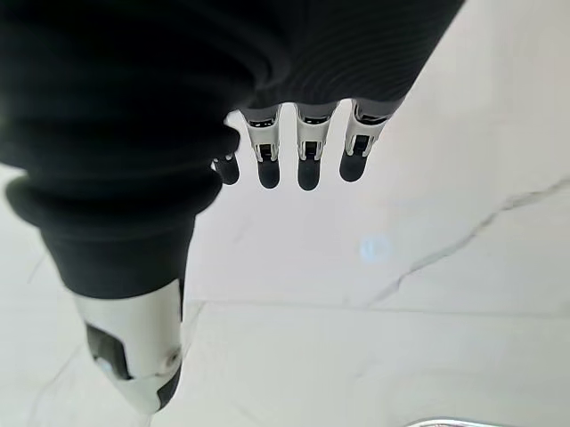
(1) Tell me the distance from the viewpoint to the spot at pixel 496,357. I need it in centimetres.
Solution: It's about 41.8 cm away.
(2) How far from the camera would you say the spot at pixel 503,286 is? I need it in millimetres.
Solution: Around 408 mm.
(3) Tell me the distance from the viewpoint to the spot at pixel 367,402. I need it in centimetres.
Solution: Maybe 49.8 cm.
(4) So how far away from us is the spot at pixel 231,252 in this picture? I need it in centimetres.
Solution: Approximately 57.6 cm.
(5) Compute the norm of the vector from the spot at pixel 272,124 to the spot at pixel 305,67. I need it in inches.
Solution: Approximately 3.2 in.
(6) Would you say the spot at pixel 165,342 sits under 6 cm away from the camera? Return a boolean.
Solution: false
